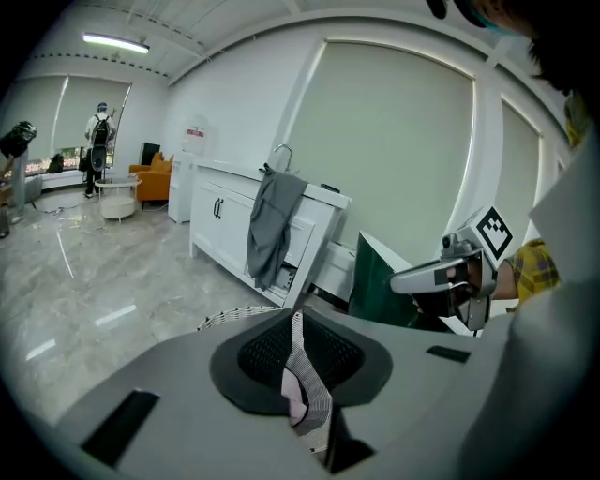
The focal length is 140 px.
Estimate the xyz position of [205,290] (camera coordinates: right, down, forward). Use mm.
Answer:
(-617, 339, 837)

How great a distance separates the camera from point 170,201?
57.09 inches

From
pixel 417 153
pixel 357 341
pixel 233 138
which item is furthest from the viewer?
pixel 233 138

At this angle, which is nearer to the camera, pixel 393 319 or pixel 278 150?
pixel 393 319

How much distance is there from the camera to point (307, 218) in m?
0.582

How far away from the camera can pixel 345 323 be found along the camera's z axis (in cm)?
8.2

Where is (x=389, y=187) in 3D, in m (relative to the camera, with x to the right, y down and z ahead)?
(0.702, -0.397, 0.923)

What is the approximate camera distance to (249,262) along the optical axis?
2.053 ft

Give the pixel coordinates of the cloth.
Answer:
(295,397)

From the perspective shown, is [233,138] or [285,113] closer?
[285,113]

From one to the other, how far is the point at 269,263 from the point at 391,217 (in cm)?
95.4

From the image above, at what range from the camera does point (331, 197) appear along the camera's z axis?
0.523 meters

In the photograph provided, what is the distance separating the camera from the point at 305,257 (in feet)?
2.053

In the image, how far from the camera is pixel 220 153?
1.326 m

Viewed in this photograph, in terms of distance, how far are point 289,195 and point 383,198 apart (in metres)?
0.817

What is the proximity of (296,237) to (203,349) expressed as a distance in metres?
0.572

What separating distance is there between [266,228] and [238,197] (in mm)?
282

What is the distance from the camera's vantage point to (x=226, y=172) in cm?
69.4
